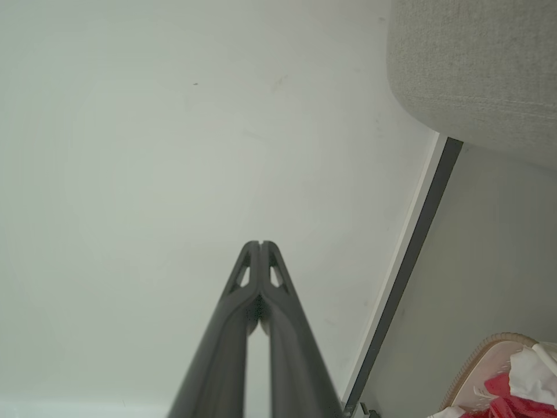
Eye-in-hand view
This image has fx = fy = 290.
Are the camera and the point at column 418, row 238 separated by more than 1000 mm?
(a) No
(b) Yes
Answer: (a)
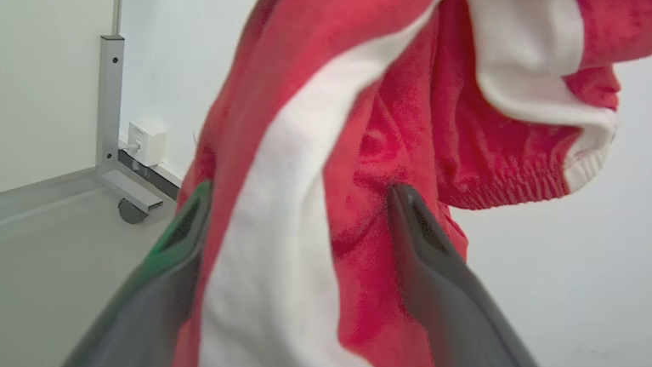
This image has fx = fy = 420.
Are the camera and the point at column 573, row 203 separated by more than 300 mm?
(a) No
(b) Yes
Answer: (b)
